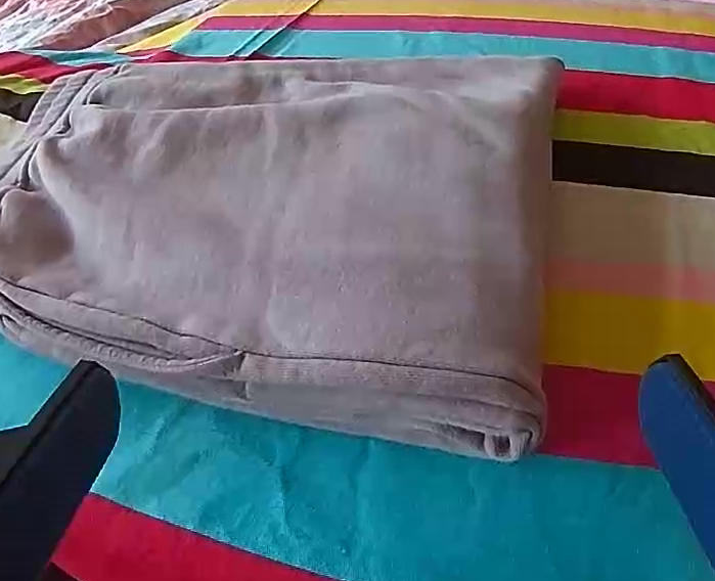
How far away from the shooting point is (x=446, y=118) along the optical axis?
1.010 ft

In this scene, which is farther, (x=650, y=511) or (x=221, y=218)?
(x=221, y=218)

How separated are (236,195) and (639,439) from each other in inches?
7.95

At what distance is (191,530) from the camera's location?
0.711 ft

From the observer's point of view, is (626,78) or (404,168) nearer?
(404,168)

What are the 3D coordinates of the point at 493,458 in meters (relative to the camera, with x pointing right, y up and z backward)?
(0.049, -0.063, -0.224)

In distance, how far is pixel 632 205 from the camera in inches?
12.49

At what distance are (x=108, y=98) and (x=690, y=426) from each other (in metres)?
0.373

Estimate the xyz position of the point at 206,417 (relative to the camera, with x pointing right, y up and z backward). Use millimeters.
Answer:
(-62, -54, -254)

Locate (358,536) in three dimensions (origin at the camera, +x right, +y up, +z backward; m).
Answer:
(0.000, -0.086, -0.209)

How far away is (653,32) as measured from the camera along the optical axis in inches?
19.07

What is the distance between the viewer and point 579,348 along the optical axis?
0.839 ft

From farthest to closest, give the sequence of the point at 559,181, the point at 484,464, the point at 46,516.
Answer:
the point at 559,181 > the point at 484,464 > the point at 46,516

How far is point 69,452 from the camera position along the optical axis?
0.091m

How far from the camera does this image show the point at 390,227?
258 mm

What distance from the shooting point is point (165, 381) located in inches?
9.83

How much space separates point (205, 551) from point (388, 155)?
19.1 centimetres

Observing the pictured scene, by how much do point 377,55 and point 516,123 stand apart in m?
0.234

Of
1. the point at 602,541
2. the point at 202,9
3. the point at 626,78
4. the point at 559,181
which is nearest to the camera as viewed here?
the point at 602,541

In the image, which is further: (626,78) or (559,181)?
(626,78)

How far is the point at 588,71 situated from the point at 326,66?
0.676ft

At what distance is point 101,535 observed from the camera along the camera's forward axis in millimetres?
216

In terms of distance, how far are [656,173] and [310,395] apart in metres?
0.245
